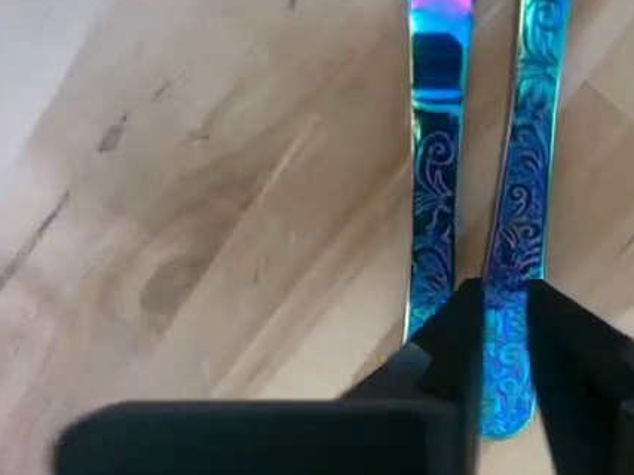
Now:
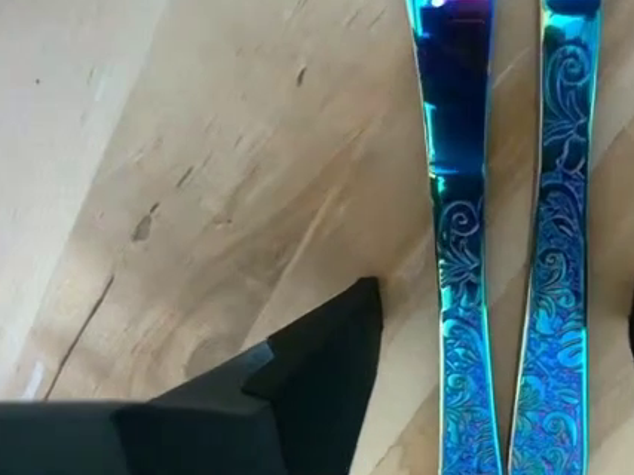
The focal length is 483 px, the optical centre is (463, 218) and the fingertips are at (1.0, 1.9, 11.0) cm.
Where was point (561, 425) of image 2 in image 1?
[516, 356]
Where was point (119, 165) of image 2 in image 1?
[93, 69]
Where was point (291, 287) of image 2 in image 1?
[263, 212]
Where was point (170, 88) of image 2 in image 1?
out of view
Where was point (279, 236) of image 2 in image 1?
[257, 158]
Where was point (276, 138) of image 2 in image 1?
[263, 58]
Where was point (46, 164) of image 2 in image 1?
[10, 59]
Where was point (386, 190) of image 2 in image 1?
[367, 121]
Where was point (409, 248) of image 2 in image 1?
[383, 180]
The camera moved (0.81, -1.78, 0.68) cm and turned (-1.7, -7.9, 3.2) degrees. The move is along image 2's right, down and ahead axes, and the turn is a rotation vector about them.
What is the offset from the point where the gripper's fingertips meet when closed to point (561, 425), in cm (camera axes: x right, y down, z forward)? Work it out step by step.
In image 1: (516, 356)
Lens distortion: small
Without the rotation = (516, 356) rotated by (1.7, 7.9, -3.2) degrees = (592, 339)
Disparity in y = 339 − 425 = -86 px
Pixels from centre = 339 − 218 = 121 px
Depth = (focal length × move down − pixels from centre × move ahead) ÷ disparity = (483 × (-1.78) − 121 × 0.68) ÷ (-86) = (-859.74 − 82.28) ÷ (-86) = -942.02 ÷ (-86) = 11.0 cm
Right of the camera = (x − centre x) × depth ÷ focal length = (561 − 463) × 11.0 ÷ 483 = 2.2 cm
Down from the camera = (y − centre y) × depth ÷ focal length = (425 − 218) × 11.0 ÷ 483 = 4.7 cm
Offset = (right, down, depth) − fingertips = (2.2, 4.7, 11.0) − (1.0, 1.9, 11.0) = (1.2, 2.8, 0.0) cm
Between the fingers? no
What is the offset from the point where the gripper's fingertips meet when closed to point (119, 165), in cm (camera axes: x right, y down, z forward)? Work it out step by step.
In image 1: (93, 69)
Lens distortion: small
Without the rotation = (93, 69) rotated by (1.7, 7.9, -3.2) degrees = (179, 85)
Disparity in y = 85 − 165 = -80 px
Pixels from centre = 85 − 218 = -133 px
Depth = (focal length × move down − pixels from centre × move ahead) ÷ disparity = (483 × (-1.78) − (-133) × 0.68) ÷ (-80) = (-859.74 − (-90.44)) ÷ (-80) = -769.3 ÷ (-80) = 9.6 cm
Right of the camera = (x − centre x) × depth ÷ focal length = (119 − 463) × 9.6 ÷ 483 = -6.8 cm
Down from the camera = (y − centre y) × depth ÷ focal length = (165 − 218) × 9.6 ÷ 483 = -1.1 cm
Offset = (right, down, depth) − fingertips = (-6.8, -1.1, 9.6) − (1.0, 1.9, 11.0) = (-7.8, -3.0, -1.4) cm
Between the fingers? no
